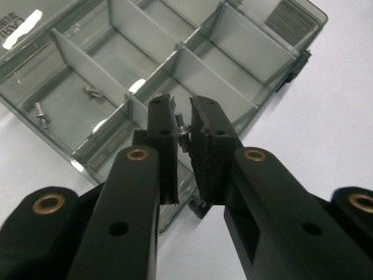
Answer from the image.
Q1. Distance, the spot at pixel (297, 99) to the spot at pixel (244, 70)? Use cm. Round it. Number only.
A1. 5

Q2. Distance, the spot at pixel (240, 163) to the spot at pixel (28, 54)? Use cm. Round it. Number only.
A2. 14

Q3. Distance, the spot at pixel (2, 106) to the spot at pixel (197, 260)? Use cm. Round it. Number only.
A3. 17

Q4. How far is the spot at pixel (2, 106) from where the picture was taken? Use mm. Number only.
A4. 167

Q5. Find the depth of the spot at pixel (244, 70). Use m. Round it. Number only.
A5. 0.22

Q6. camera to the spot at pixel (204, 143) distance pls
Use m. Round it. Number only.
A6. 0.09

